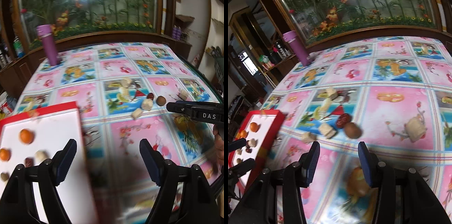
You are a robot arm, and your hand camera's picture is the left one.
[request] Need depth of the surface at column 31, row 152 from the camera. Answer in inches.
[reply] about 6.4 in
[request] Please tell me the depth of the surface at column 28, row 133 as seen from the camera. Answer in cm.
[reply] about 16.7 cm
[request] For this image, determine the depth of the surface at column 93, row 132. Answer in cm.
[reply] about 21.0 cm
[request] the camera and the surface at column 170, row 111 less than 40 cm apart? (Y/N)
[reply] Y
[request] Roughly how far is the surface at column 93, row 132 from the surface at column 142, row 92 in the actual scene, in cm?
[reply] about 16.8 cm
